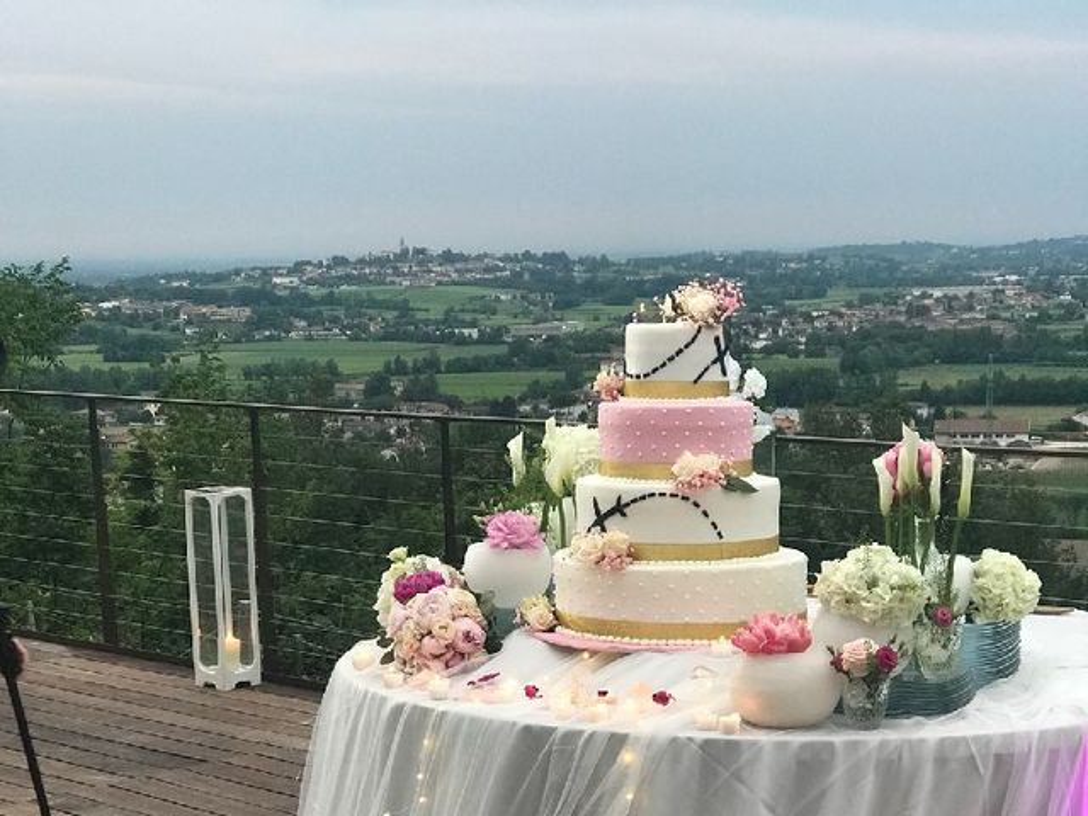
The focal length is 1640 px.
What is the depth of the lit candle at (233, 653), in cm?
600.0
